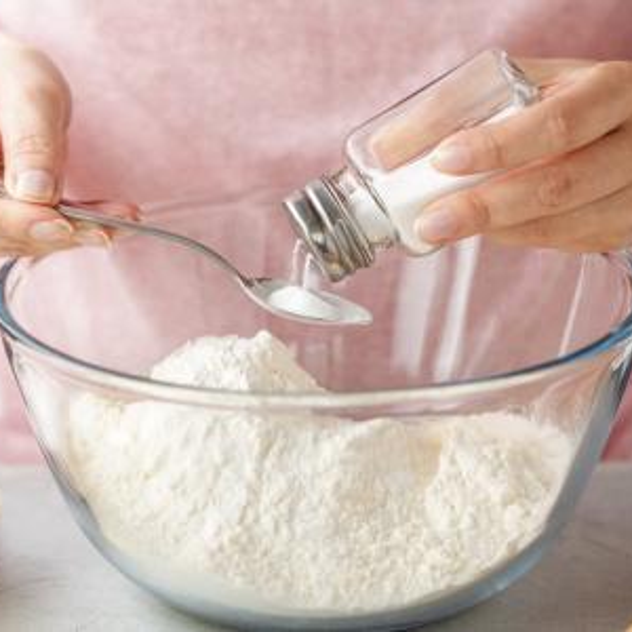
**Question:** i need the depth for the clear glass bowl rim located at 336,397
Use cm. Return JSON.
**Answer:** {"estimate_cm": 76.9}

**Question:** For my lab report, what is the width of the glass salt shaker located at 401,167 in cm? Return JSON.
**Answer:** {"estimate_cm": 4.8}

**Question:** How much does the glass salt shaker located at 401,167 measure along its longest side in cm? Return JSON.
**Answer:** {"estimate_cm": 9.4}

